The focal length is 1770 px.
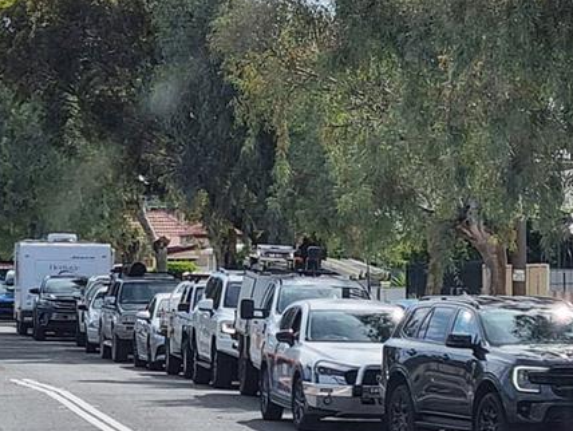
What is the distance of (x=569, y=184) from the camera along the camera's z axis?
26140 mm

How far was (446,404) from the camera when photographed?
1940 centimetres

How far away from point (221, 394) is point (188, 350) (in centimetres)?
355

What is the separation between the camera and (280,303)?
26135 millimetres

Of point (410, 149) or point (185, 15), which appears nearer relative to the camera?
point (410, 149)

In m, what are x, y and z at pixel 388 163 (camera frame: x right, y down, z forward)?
(1.80, -0.91, 31.11)

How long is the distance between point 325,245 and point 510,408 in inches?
972

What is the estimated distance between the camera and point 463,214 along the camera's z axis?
35.1 metres

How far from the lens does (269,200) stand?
41.8 metres

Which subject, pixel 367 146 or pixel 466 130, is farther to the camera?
pixel 367 146

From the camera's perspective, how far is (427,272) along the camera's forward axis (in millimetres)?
43452

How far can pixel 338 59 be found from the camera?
27.5m

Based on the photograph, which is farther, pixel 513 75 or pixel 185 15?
pixel 185 15

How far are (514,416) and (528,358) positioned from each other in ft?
2.18

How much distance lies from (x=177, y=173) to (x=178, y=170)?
9.2 inches

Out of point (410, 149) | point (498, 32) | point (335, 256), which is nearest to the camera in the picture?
point (498, 32)

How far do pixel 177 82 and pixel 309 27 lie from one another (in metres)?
15.2

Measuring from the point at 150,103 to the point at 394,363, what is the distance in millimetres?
28975

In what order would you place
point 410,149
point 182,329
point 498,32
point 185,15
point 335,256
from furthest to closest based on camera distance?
1. point 335,256
2. point 185,15
3. point 182,329
4. point 410,149
5. point 498,32

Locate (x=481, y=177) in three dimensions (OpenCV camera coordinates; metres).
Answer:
(2.86, -0.56, 25.97)

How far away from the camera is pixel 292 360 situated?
22369mm

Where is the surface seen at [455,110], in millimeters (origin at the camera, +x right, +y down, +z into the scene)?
(2374, -1473, 24819)

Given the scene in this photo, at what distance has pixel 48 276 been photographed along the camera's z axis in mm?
51063
